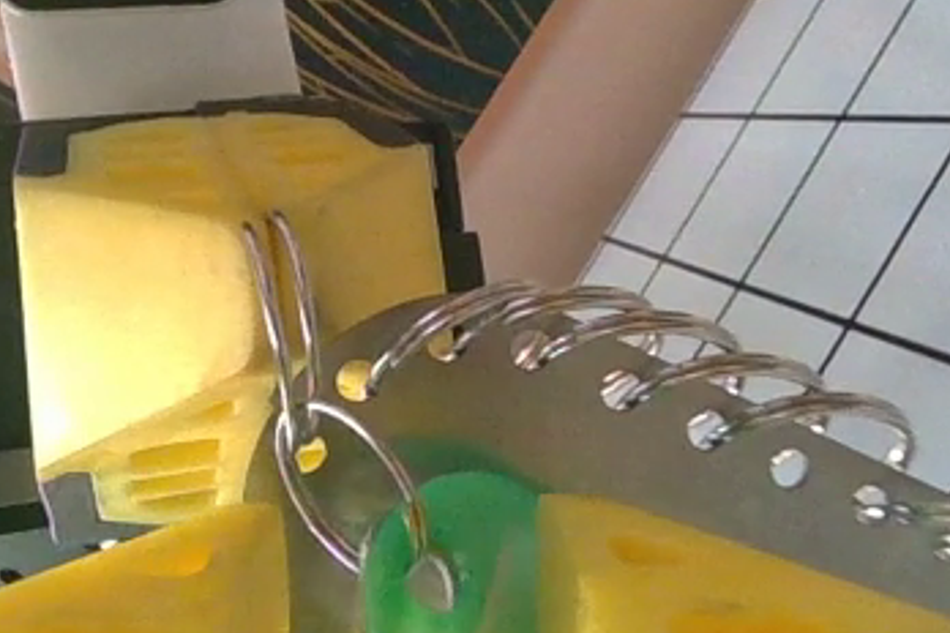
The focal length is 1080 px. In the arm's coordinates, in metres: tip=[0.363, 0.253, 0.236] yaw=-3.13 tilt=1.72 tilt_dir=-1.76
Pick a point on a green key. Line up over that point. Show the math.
Green key: at (451, 615)
Spot straight below the gripper: (453, 581)
Offset right in the picture ≈ -0.002 m
Offset up in the picture ≈ -0.001 m
Picture right, in the arm's axes = (cos(yaw), sin(yaw)) = (cos(-3.13), sin(-3.13)) = (-1.000, -0.012)
Picture up, in the arm's axes = (-sin(yaw), cos(yaw)) = (0.012, -1.000)
Move = offset right * picture right + offset up * picture up = -0.002 * (-1.000, -0.012) + (-0.001) * (0.012, -1.000) = (0.002, 0.001) m
New position = tip + move = (0.363, 0.253) + (0.002, 0.001) = (0.365, 0.254) m
Length of the move = sqrt(0.002^2 + 0.001^2) = 0.002 m
Lined up already (within 0.02 m)? 0.002 < 0.02, so yes
